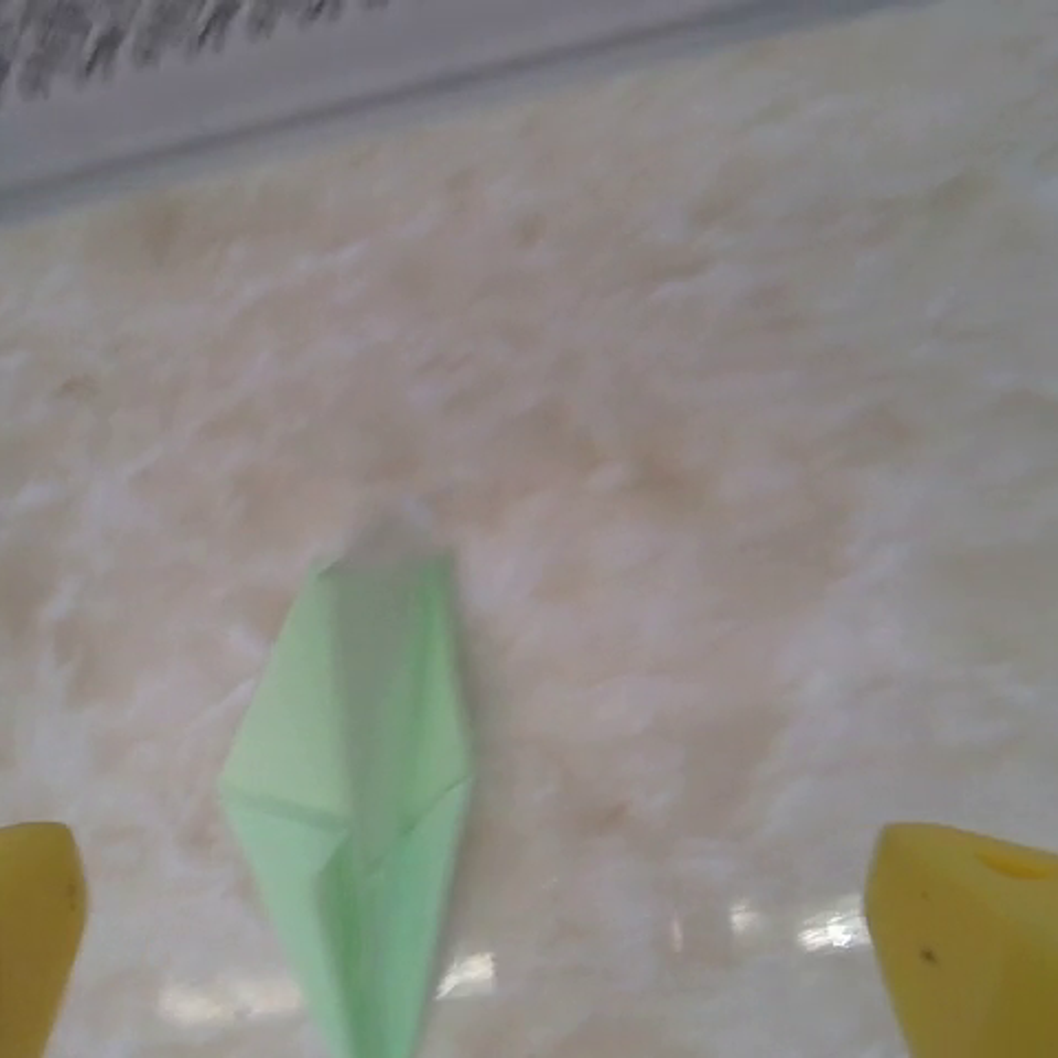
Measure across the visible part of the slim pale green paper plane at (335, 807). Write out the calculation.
True size: about 9.1 cm
Edge pixels: (223, 807), (466, 807)
Size in pixels = 466 - 223 = 243 px
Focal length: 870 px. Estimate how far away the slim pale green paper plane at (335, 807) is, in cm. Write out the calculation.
Distance = focal length * true size / size in pixels = 870 * 9.1 / 243 = 32.6 cm
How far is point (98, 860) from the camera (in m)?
0.320
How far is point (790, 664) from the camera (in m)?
0.311
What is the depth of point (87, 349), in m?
0.403
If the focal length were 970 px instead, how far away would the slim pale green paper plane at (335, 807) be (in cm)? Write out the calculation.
Distance = focal length * true size / size in pixels = 970 * 9.1 / 243 = 36.3 cm
